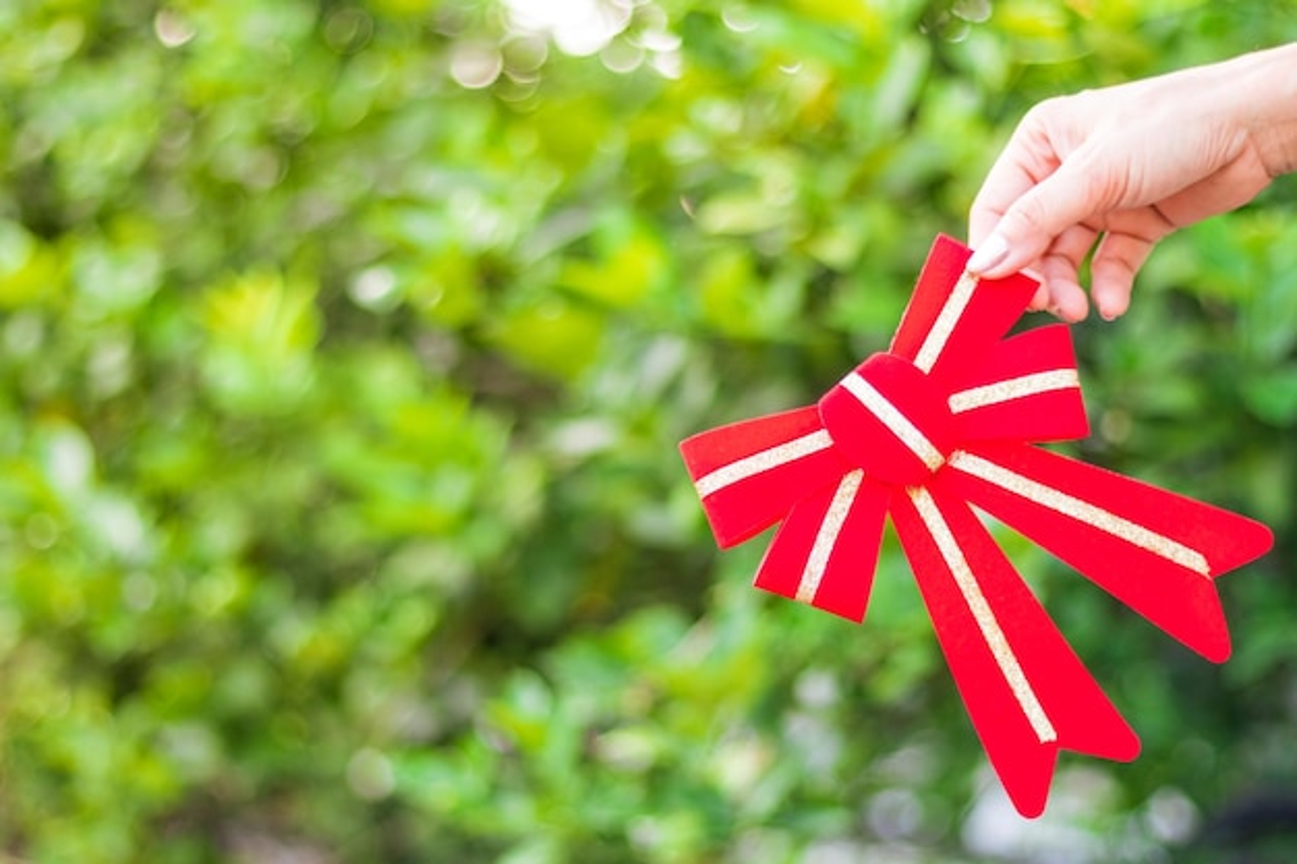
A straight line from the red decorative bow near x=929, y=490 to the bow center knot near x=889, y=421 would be 4 cm long.
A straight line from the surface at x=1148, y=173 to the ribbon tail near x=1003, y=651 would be 21 cm long.
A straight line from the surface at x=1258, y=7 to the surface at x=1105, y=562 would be 51 cm long.
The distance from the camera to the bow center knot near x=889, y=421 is 92 cm.
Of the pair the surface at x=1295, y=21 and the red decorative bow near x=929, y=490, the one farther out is the surface at x=1295, y=21.
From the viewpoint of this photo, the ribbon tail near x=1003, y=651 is 93 cm away.
